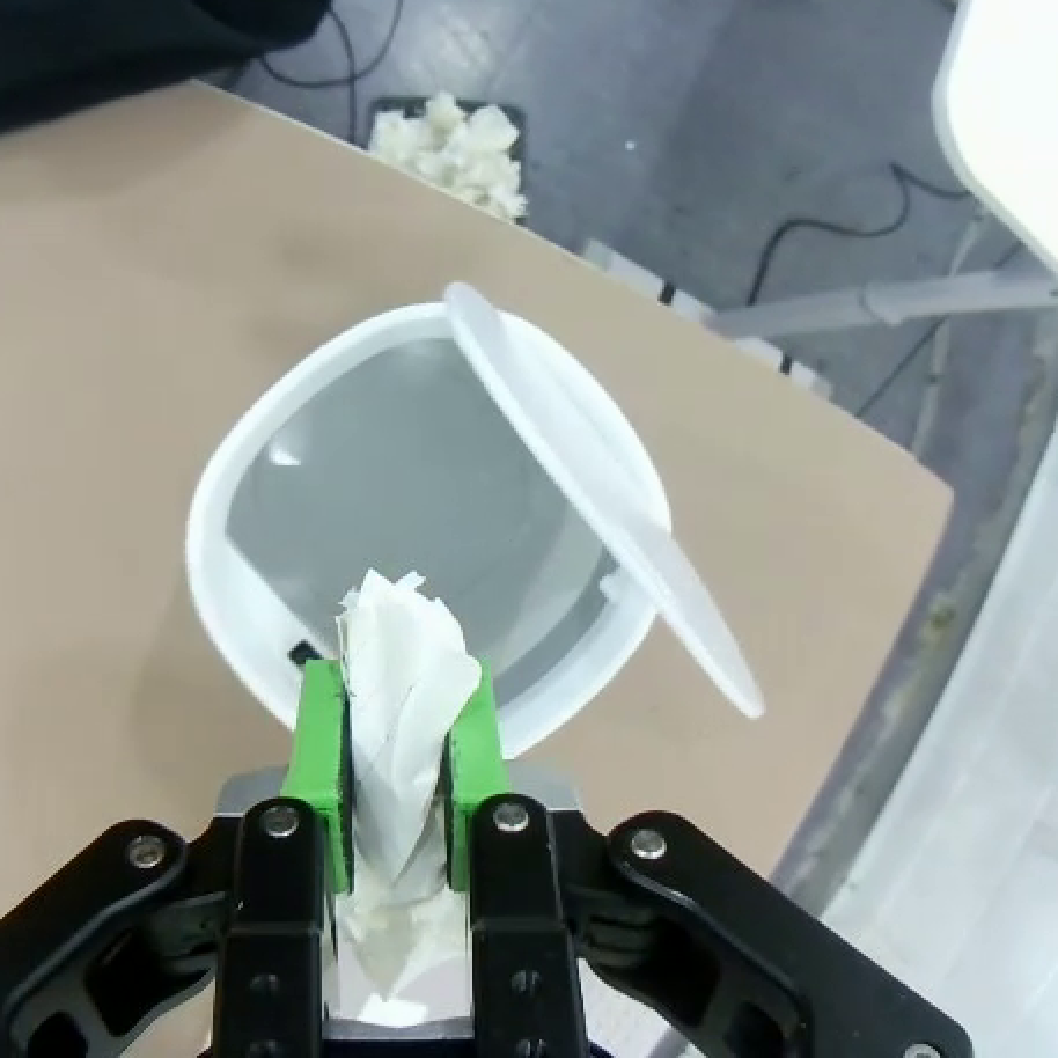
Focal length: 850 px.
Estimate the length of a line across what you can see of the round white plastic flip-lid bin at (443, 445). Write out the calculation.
True size ≈ 13.5 cm
Edge pixels: (333, 341), (523, 748)
Apparent size = √((523 - 333)² + (748 - 341)²) = 449 px
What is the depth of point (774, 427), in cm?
39.9
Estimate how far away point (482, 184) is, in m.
1.067
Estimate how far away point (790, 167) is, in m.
1.285
